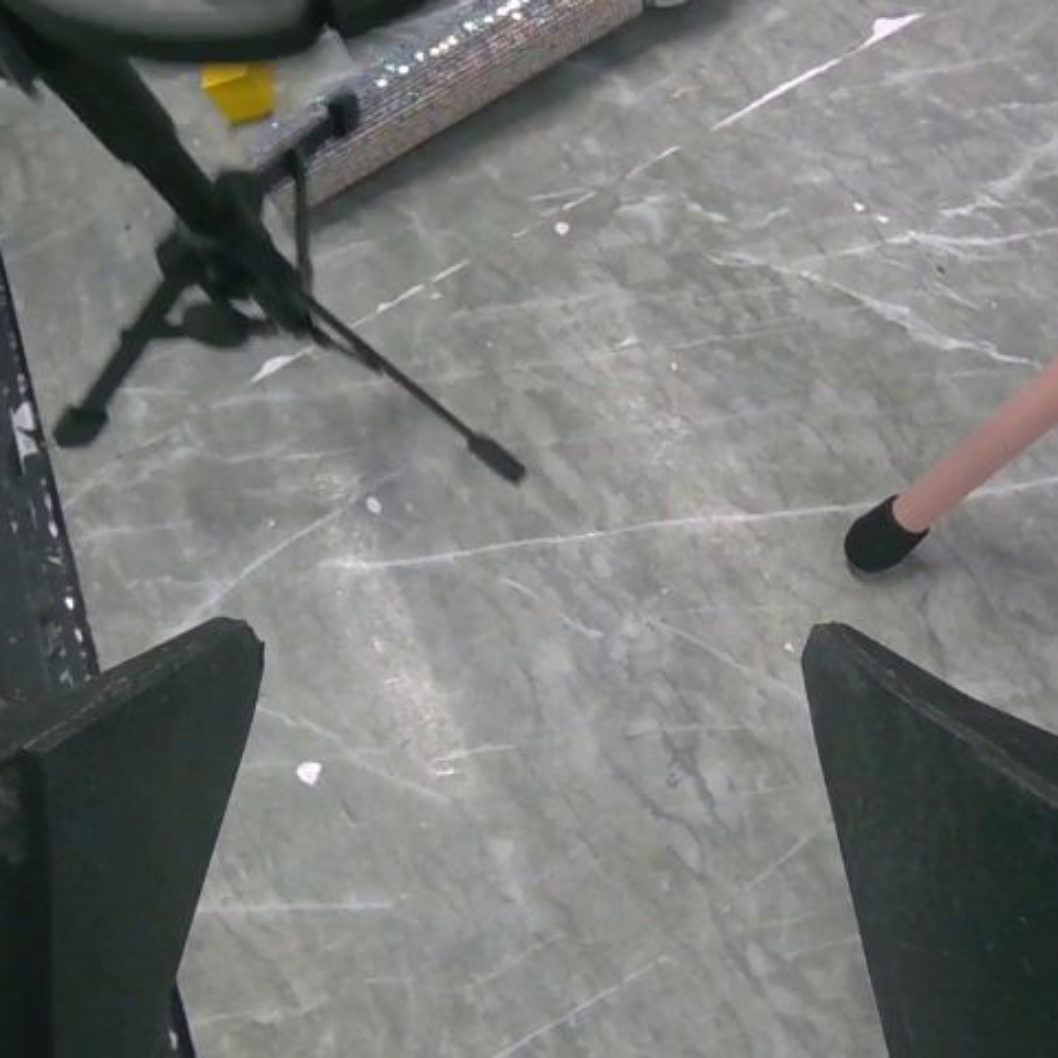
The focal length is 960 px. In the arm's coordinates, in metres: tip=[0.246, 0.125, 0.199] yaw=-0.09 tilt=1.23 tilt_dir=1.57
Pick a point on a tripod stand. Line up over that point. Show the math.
Tripod stand: pixel (221, 254)
Spot straight below the gripper: (680, 769)
Gap right in the image ≈ -0.126 m
Gap up in the image ≈ 0.151 m
Image right, in the arm's axes = (cos(yaw), sin(yaw)) = (cos(-0.09), sin(-0.09)) = (0.996, -0.090)
Image up, in the arm's axes = (-sin(yaw), cos(yaw)) = (0.090, 0.996)
Move = gap right * image right + gap up * image up = -0.126 * (0.996, -0.090) + 0.151 * (0.090, 0.996) = (-0.112, 0.162) m
New position = tip + move = (0.246, 0.125) + (-0.112, 0.162) = (0.134, 0.287) m
Distance to move = sqrt((-0.112)^2 + 0.162^2) = 0.197 m
Lined up before moving (within 0.02 m)? 0.197 >= 0.02, so no
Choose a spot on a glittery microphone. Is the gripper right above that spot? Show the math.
Glittery microphone: pixel (422, 100)
Spot straight below the gripper: (680, 769)
Gap right in the image ≈ -0.097 m
Gap up in the image ≈ 0.280 m
Image right, in the arm's axes = (cos(yaw), sin(yaw)) = (cos(-0.09), sin(-0.09)) = (0.996, -0.090)
Image up, in the arm's axes = (-sin(yaw), cos(yaw)) = (0.090, 0.996)
Move = gap right * image right + gap up * image up = -0.097 * (0.996, -0.090) + 0.280 * (0.090, 0.996) = (-0.071, 0.288) m
New position = tip + move = (0.246, 0.125) + (-0.071, 0.288) = (0.175, 0.413) m
Distance to move = sqrt((-0.071)^2 + 0.288^2) = 0.297 m
Lined up (within 0.02 m)? 0.297 >= 0.02, so no
